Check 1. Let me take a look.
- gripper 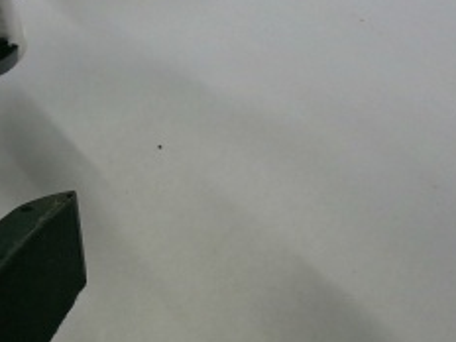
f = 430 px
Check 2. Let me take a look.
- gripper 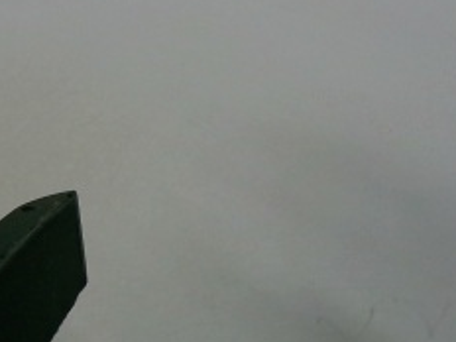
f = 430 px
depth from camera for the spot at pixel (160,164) The depth is 18.5 cm.
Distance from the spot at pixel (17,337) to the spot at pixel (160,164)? About 12.0 cm, straight-line.
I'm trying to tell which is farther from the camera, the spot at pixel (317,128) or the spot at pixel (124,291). The spot at pixel (317,128), it's more distant.
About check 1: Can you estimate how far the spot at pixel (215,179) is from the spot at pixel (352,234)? approx 6.0 cm
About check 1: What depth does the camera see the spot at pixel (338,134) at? 19.0 cm from the camera.
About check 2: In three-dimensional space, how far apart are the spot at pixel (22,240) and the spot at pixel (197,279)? Close to 8.5 cm.
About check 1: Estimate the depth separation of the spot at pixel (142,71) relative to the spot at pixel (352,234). About 6.8 cm.
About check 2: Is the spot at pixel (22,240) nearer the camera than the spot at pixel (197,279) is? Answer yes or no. Yes.
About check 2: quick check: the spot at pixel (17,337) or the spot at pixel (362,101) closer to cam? the spot at pixel (17,337)
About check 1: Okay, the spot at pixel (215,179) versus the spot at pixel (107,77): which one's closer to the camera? The spot at pixel (215,179).
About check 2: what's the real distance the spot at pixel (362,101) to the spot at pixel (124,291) Approximately 13.5 cm.
